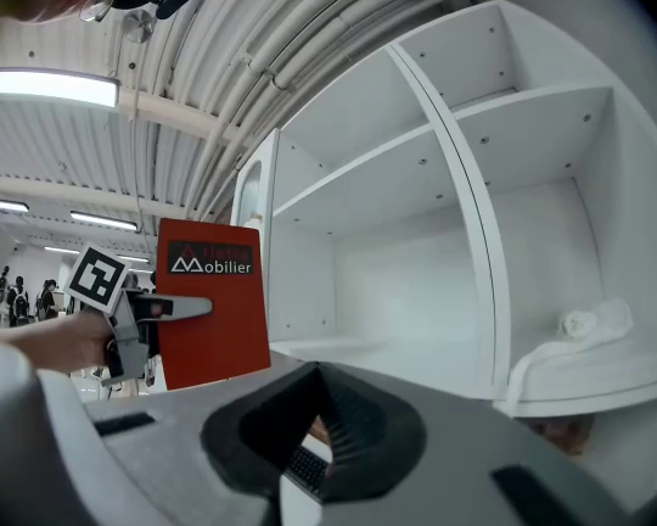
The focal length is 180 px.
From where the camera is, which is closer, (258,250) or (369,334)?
(258,250)

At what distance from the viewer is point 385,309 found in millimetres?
456

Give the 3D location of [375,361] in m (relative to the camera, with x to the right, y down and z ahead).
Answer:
(0.072, 0.148, 0.253)

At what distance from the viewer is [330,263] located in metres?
0.576

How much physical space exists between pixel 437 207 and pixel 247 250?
16.75 inches

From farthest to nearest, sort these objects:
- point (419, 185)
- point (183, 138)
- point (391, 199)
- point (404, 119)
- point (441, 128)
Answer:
point (183, 138) → point (404, 119) → point (391, 199) → point (419, 185) → point (441, 128)

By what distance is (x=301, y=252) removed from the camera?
499mm

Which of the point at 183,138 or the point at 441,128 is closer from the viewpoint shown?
the point at 441,128

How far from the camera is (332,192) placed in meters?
0.357

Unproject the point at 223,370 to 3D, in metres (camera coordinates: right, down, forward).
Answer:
(-0.164, 0.166, 0.236)

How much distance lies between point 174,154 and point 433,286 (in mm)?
2528

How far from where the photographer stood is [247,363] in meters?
0.266

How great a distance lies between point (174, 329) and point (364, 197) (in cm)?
40.6

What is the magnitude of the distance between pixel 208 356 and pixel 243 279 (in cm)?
13.6

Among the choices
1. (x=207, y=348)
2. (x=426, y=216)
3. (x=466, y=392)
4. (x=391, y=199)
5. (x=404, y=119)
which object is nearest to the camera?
(x=466, y=392)

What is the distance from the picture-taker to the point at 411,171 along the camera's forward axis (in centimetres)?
28.5

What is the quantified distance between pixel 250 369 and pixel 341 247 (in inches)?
16.90

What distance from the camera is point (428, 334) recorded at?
1.219ft

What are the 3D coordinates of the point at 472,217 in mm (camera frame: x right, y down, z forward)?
(148, -49, 161)

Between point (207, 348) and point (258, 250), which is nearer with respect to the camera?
point (207, 348)

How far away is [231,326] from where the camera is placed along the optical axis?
10.38 inches

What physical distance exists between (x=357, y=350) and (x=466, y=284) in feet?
0.880

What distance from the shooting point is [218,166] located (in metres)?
1.371
